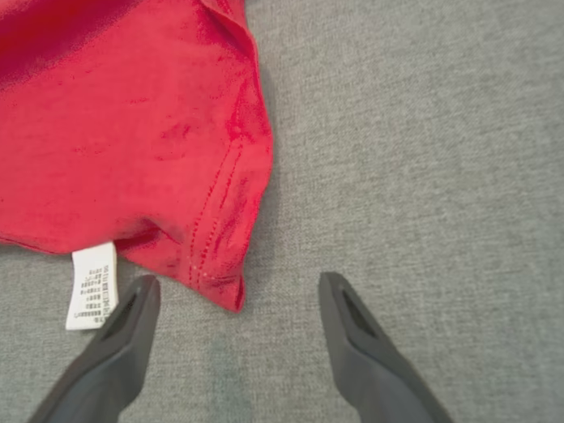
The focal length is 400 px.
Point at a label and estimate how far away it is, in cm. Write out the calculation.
Position in the image: (92, 284)
Edge pixels: (90, 329), (98, 245)
Size in the image = √((98 − 90)² + (329 − 245)²) = 84 px
Physical size ≈ 3.4 cm
Depth = focal length × physical size / size in the image = 400 × 3.4 / 84 = 16.2 cm
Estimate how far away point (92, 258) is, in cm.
16.3
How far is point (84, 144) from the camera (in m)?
0.183
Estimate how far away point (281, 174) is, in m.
0.143
